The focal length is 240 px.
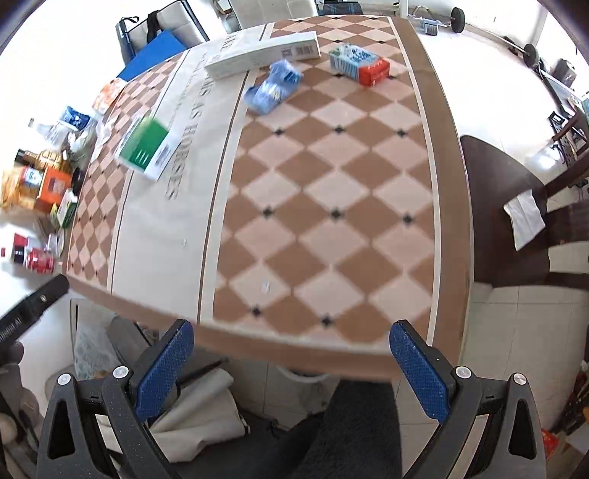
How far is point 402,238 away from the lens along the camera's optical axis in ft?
0.86

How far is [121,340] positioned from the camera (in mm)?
673

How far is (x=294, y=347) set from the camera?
0.889 feet

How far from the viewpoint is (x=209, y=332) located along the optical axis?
302mm

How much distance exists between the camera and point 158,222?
36.2 cm

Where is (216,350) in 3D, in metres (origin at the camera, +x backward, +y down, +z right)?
(-0.296, 0.158, -0.112)

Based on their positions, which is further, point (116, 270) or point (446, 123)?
point (116, 270)

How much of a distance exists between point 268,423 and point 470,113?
195.0 centimetres

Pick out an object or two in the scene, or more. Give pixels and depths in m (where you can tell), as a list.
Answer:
- dark chair (506, 224)
- checkered table (331, 208): 0.290 m
- long white box (262, 53): 0.343 m
- crumpled blue wrapper (273, 86): 0.321 m

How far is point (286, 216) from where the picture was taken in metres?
0.30

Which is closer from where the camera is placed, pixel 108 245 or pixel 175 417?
pixel 108 245

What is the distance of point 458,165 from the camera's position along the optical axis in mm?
256

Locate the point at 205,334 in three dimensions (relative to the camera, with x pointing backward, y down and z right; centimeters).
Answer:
(-30.4, 13.7, -13.0)

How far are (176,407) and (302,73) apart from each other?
1030mm

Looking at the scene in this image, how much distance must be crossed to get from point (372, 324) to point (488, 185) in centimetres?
57.3

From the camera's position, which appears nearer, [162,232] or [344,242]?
[344,242]

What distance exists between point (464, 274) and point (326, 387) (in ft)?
2.86

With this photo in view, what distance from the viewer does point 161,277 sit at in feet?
1.12
